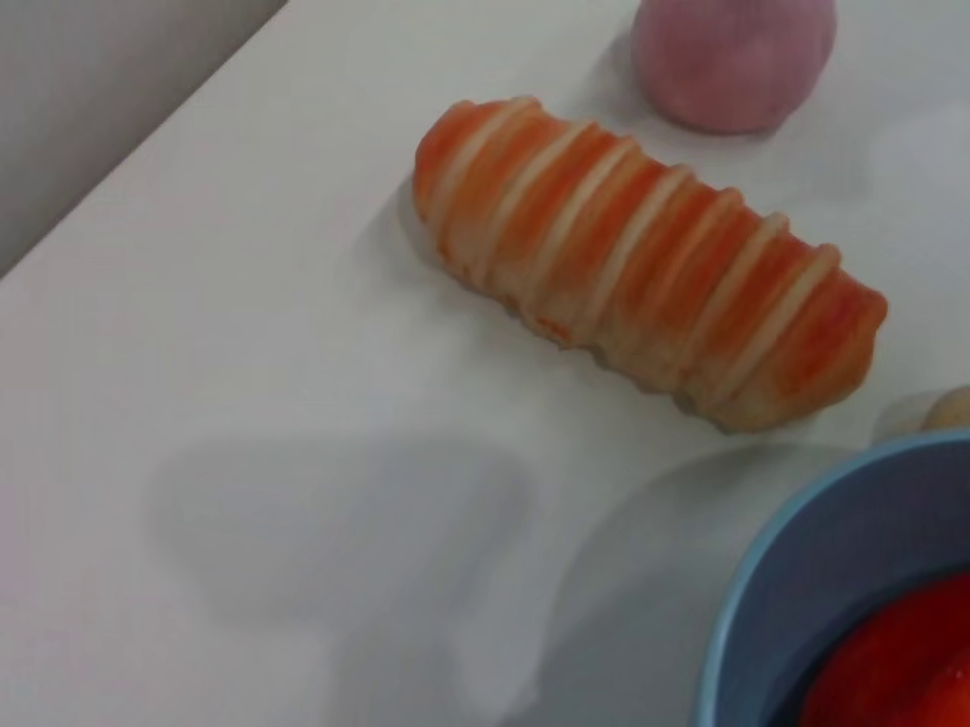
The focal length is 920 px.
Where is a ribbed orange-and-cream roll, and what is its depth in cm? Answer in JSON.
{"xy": [625, 258], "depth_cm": 25.2}
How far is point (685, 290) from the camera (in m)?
0.249
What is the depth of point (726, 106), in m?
0.298
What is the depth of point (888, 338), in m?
0.281
